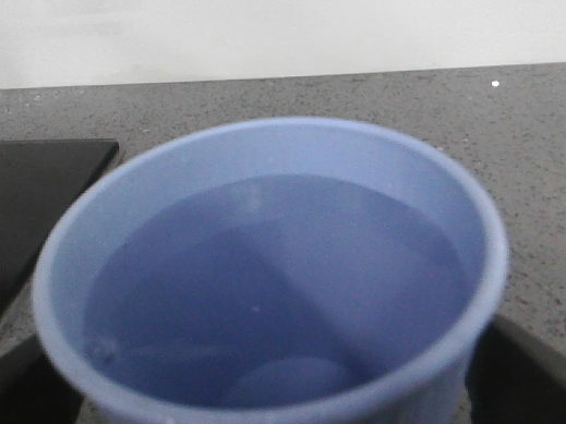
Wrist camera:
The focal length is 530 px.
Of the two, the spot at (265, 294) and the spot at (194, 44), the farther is the spot at (194, 44).
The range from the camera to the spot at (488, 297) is 8.0 centimetres.
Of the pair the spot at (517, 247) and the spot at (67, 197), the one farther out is the spot at (67, 197).
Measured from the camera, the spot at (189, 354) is 13.5 centimetres away.
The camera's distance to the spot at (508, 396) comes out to 9.2 centimetres.
